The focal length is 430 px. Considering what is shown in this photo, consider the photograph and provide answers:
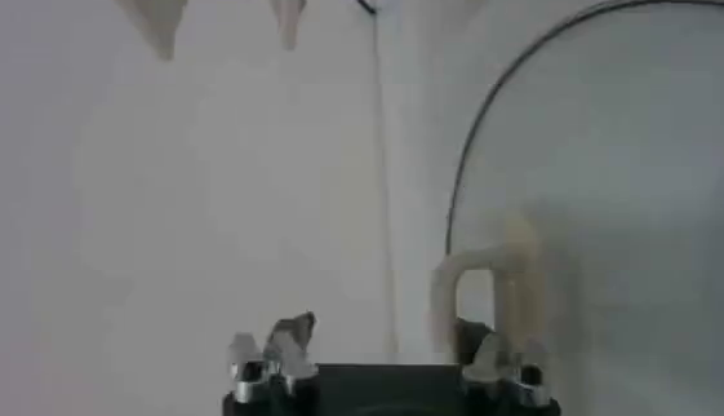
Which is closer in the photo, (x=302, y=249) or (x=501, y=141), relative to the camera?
(x=501, y=141)

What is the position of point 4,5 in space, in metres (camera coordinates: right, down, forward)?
(-0.390, -0.220, 0.465)

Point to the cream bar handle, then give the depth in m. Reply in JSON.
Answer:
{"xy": [483, 290], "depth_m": 0.304}

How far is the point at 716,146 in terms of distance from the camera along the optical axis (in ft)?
0.45

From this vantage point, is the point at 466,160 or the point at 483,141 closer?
the point at 483,141

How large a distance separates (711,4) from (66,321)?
60.1 centimetres

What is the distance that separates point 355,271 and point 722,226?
1.381 feet

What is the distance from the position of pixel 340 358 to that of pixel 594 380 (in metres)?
0.37

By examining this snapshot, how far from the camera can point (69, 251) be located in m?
0.48

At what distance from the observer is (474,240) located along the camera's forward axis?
12.14 inches

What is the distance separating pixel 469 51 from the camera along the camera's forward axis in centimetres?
29.9

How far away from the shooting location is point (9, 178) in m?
0.47

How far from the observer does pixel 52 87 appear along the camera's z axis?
0.48 meters

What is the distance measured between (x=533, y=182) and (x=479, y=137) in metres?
0.07

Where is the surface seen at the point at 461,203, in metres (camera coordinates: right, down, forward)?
(0.075, -0.003, 0.324)

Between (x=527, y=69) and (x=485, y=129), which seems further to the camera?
(x=485, y=129)

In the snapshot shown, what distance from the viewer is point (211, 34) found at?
0.51 meters

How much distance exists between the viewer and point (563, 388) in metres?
0.22
